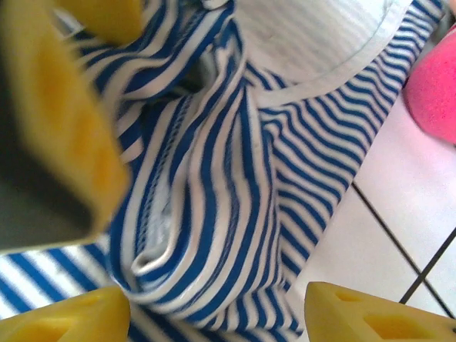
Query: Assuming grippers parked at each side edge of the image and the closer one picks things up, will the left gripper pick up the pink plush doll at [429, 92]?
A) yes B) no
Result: B) no
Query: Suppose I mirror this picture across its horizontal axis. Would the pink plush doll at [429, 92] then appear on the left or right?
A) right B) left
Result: A) right
